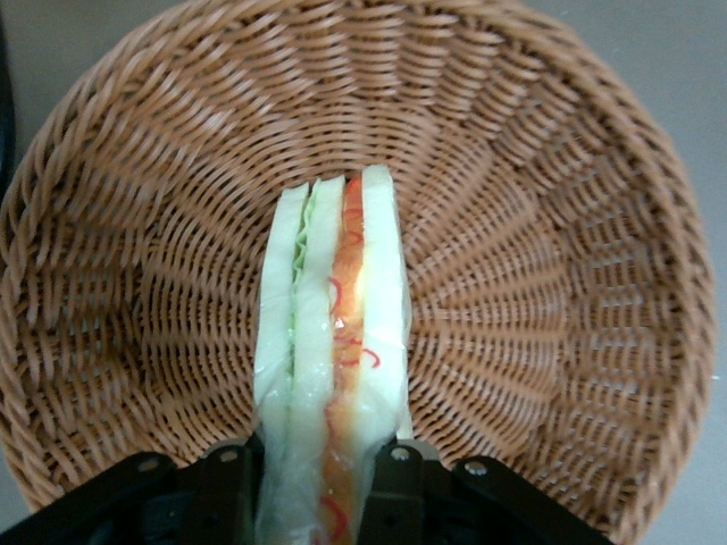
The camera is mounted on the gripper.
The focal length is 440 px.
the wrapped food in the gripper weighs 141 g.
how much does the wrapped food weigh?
it weighs 141 g.
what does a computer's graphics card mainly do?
renders images for the display
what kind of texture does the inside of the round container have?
a woven wicker texture
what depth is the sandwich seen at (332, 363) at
13.1 centimeters
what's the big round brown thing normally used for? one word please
storage
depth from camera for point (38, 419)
17.5 centimeters
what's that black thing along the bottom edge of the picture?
it's the gripper, with its two black jaws.
